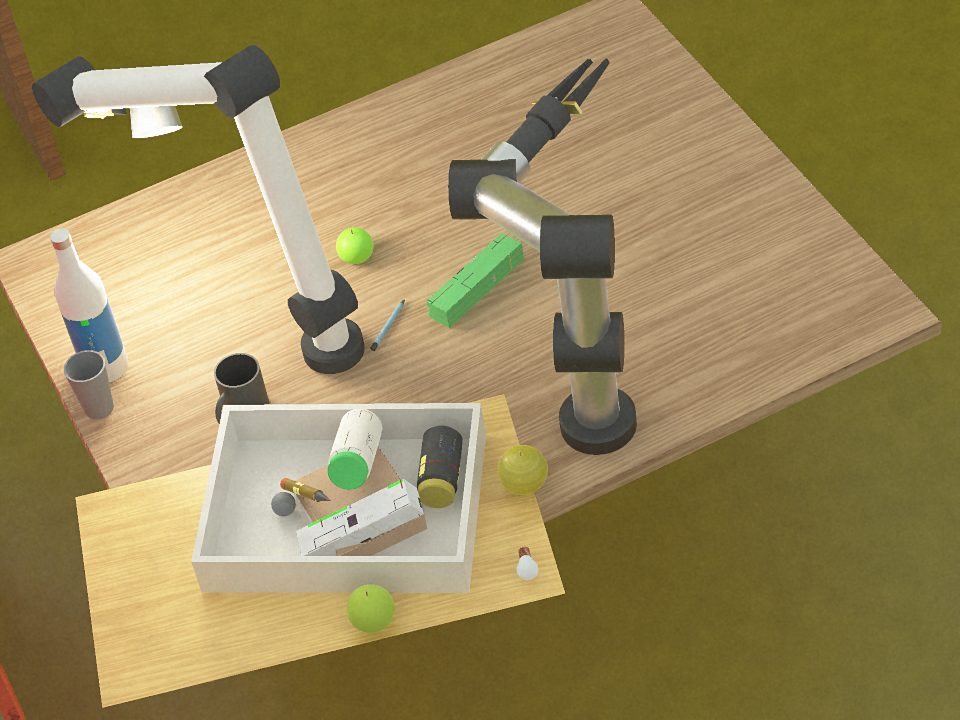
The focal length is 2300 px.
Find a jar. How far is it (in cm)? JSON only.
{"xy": [439, 466], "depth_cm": 343.4}
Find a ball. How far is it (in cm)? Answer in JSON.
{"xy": [283, 504], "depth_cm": 345.5}
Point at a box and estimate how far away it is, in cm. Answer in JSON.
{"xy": [475, 280], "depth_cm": 371.8}
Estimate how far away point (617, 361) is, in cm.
335.2
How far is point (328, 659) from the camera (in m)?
4.047
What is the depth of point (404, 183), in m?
3.946
